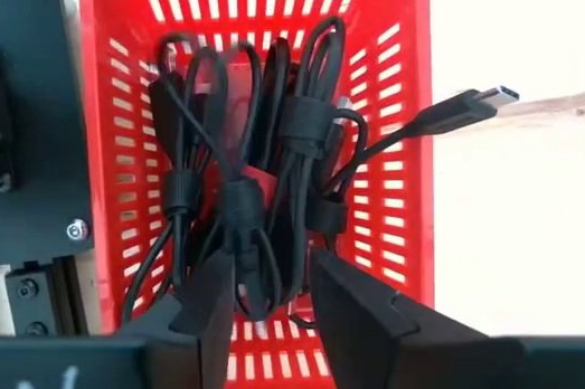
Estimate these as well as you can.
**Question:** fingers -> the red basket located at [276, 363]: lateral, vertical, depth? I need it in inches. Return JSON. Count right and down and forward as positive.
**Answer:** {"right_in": 0.2, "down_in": 2.2, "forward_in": 0.7}

